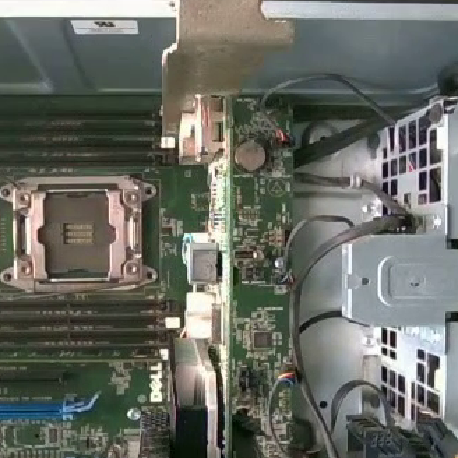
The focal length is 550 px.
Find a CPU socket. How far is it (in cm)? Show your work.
Position in the image: (77, 224)
Edge pixels: (13, 235), (142, 233)
Size in pixels = √((142 − 13)² + (235 − 233)²) = 129 px
Actual size ≈ 8.4 cm
Distance from the camera = focal length × actual size / size in pixels = 550 × 8.4 / 129 = 35.8 cm
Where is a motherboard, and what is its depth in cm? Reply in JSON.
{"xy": [39, 242], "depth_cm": 36.0}
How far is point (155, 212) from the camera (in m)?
0.365
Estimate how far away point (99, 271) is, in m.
0.362
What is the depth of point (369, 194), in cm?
38.2
